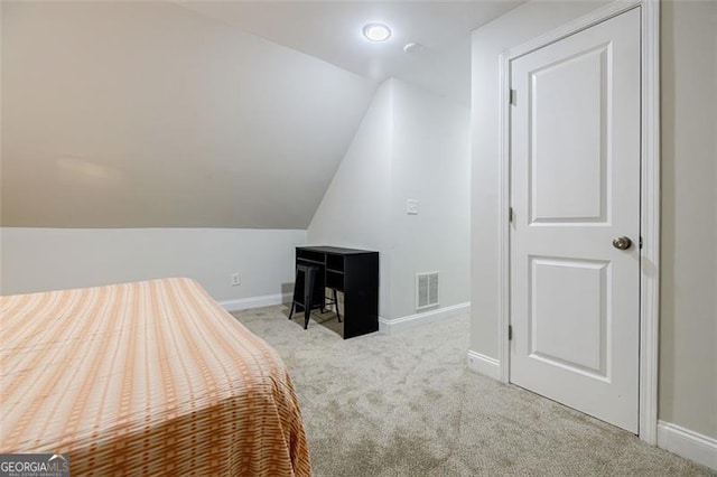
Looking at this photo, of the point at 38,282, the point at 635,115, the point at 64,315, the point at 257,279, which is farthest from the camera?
the point at 257,279

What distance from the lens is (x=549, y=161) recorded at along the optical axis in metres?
1.78

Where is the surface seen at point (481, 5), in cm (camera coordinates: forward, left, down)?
(190, -75, -142)

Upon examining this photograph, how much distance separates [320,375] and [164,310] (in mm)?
1153

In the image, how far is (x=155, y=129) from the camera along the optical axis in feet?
8.25

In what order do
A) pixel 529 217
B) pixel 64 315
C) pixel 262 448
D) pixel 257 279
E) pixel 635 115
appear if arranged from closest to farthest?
pixel 262 448
pixel 64 315
pixel 635 115
pixel 529 217
pixel 257 279

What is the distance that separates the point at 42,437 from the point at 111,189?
9.70 ft

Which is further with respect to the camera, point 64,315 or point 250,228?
point 250,228

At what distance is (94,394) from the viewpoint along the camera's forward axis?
2.07 feet

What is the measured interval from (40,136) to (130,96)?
72 centimetres

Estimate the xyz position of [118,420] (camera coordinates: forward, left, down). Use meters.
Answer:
(0.56, 0.43, 0.32)

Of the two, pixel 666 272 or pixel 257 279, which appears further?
pixel 257 279

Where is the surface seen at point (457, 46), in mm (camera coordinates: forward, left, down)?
(2336, -742, -1437)

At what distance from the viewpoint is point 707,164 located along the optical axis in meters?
1.28

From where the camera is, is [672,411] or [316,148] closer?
[672,411]

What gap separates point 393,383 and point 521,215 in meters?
1.30

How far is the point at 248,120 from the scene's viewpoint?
2764mm

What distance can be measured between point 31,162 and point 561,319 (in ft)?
12.6

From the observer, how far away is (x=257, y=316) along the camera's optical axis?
3404 mm

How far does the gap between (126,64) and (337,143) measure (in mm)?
1818

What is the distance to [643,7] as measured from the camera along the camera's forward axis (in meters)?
1.43

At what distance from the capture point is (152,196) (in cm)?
300

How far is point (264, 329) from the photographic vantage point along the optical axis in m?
2.96
